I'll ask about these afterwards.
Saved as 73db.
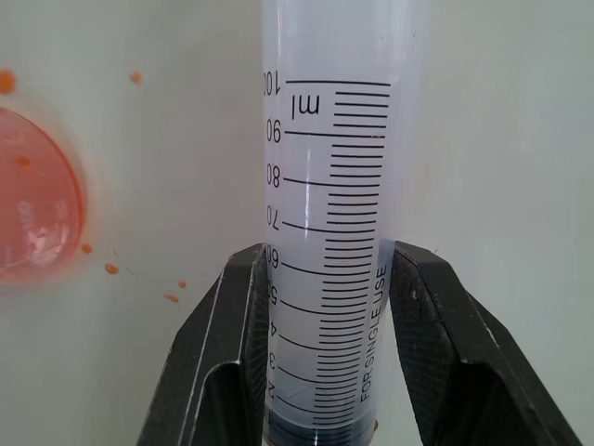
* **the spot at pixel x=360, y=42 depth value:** 7.2 centimetres
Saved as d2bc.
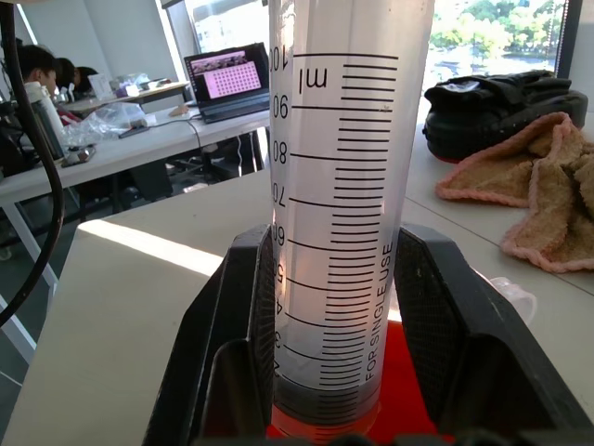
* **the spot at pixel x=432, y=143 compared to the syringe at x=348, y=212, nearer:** the syringe at x=348, y=212
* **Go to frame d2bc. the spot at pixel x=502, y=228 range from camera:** 35.0 centimetres
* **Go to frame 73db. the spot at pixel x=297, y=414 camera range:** 9.4 centimetres
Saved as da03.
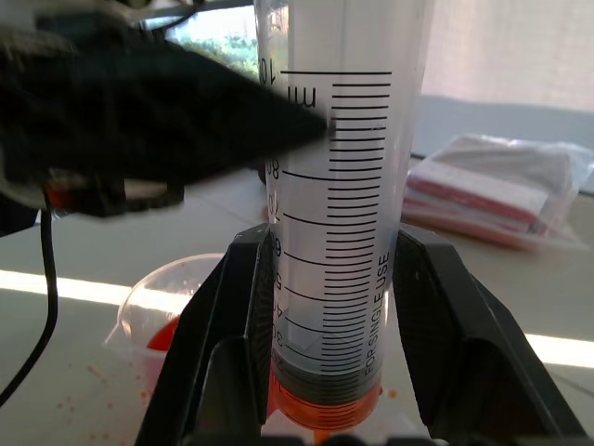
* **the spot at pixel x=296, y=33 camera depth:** 7.2 centimetres
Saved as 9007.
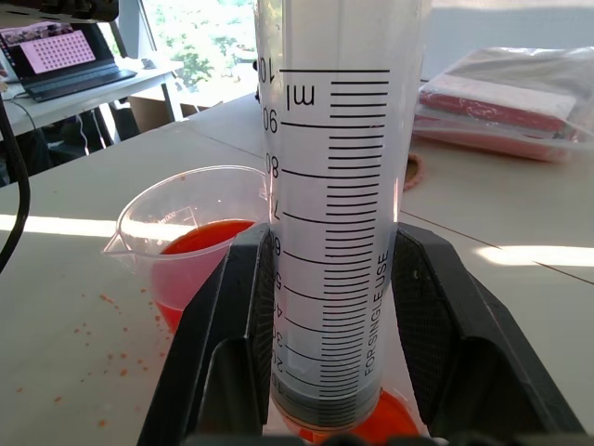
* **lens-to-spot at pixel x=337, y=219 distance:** 7.8 centimetres
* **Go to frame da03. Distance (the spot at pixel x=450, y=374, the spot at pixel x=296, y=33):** 7.0 centimetres
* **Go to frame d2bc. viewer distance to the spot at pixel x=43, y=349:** 30.9 centimetres
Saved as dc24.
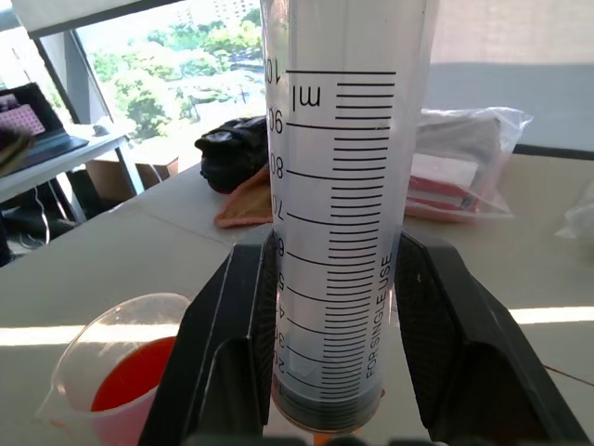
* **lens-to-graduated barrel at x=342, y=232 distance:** 8.2 centimetres
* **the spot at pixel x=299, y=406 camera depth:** 10.1 centimetres
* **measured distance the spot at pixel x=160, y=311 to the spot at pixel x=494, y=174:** 43.9 centimetres
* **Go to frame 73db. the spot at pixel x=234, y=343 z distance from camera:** 6.2 centimetres
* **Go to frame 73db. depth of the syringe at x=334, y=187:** 7.9 centimetres
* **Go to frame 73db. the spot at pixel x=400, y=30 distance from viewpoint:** 7.4 centimetres
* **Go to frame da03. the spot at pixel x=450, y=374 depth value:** 6.3 centimetres
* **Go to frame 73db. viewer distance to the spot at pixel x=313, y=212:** 8.2 centimetres
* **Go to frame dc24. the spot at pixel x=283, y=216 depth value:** 8.8 centimetres
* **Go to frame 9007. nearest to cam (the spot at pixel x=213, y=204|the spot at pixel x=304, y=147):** the spot at pixel x=304, y=147
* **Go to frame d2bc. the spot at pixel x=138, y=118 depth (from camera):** 133.9 centimetres
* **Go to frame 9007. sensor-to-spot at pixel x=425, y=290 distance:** 6.9 centimetres
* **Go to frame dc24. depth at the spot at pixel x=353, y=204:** 7.9 centimetres
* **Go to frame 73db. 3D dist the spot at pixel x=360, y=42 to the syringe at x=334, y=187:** 2.9 centimetres
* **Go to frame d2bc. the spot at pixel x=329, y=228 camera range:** 7.9 centimetres
